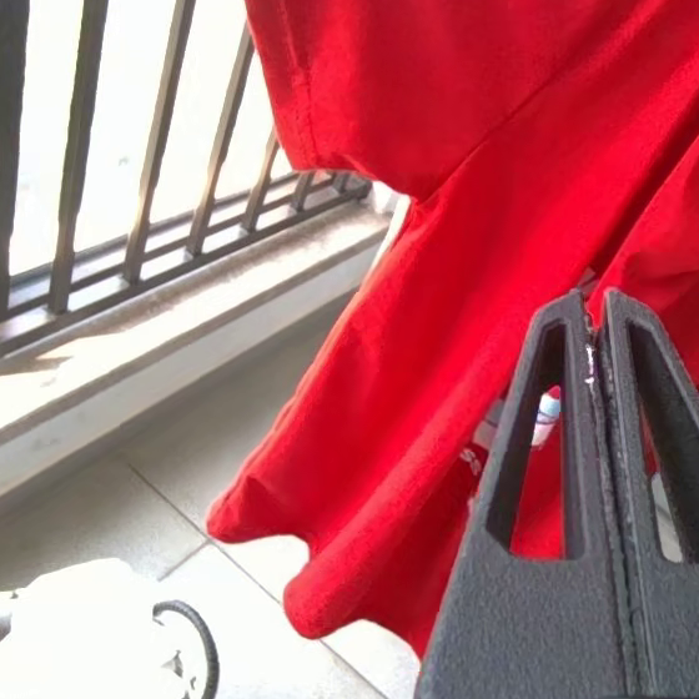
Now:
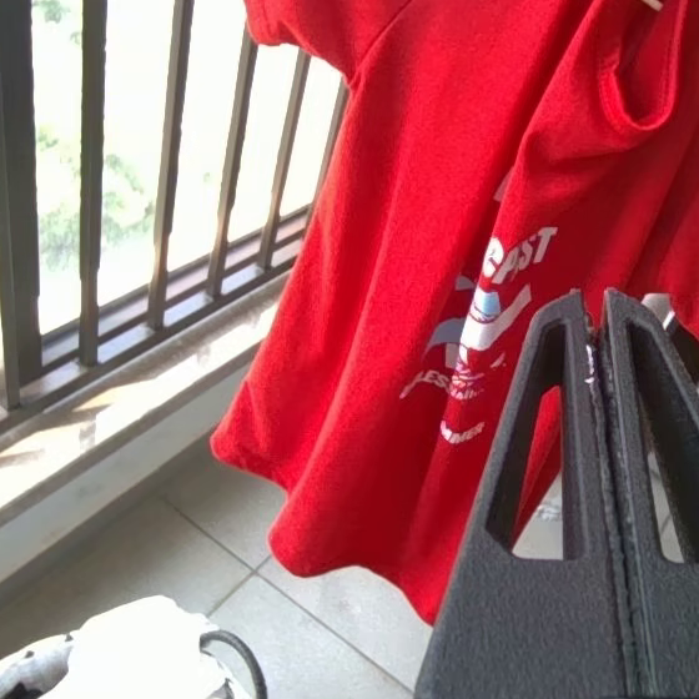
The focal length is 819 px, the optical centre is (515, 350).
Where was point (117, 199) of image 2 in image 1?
[105, 143]
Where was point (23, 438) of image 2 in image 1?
out of view
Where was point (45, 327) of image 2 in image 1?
[15, 268]
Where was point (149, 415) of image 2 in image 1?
[116, 370]
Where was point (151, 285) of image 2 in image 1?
[131, 236]
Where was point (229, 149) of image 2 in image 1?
[226, 103]
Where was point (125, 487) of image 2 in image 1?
[83, 442]
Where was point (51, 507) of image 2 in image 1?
[4, 456]
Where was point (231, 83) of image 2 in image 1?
[236, 35]
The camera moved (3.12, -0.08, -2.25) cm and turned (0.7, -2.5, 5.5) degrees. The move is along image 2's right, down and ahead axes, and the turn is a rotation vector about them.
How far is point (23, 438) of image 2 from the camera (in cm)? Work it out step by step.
In image 1: out of view, so can't triangulate
Depth by eye ≈ 117.2 cm
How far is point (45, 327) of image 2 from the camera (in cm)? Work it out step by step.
In image 1: (15, 268)
Lens distortion: small
With the camera's turn undone = (15, 268) rotated by (-0.7, 2.5, -5.5) degrees = (58, 325)
Shift in x = 58 − 45 = 13 px
Pixels from centre = 58 − 515 = -457 px
Depth = (focal length × move right − pixels from centre × move ahead) / shift = (819 × 3.12 − (-457) × (-2.25)) / 13 = (2555.28 − 1028.25) / 13 = 1527.03 / 13 = 117.5 cm
